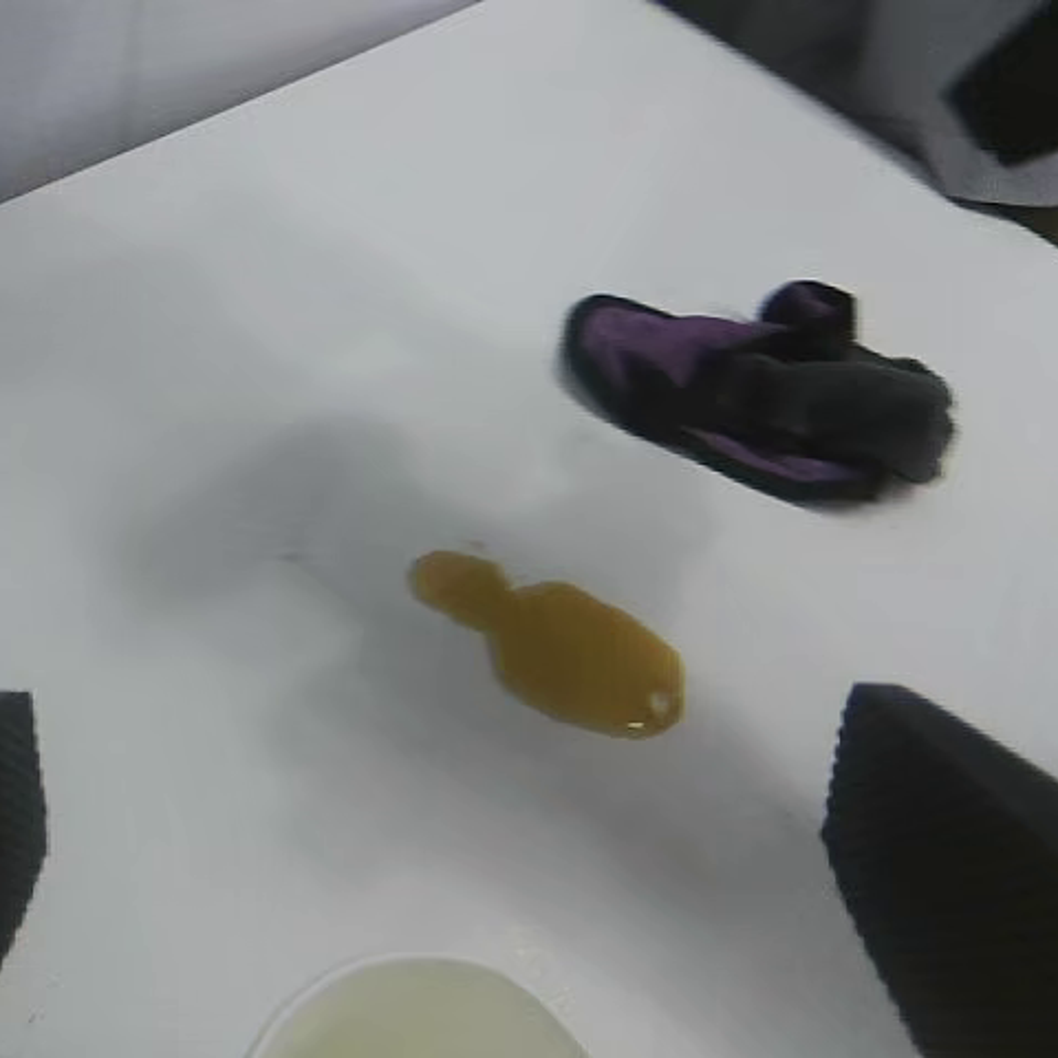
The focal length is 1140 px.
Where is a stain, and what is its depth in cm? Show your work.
Pixel: (574, 655)
Edges: (410, 571), (681, 713)
Size in pixels = √((681 − 410)² + (713 − 571)²) = 306 px
Actual size ≈ 9.3 cm
Depth = focal length × actual size ÷ size in pixels = 1140 × 9.3 ÷ 306 = 34.6 cm
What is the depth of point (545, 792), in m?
0.313
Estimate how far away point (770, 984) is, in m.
0.300
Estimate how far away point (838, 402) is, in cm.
41.5
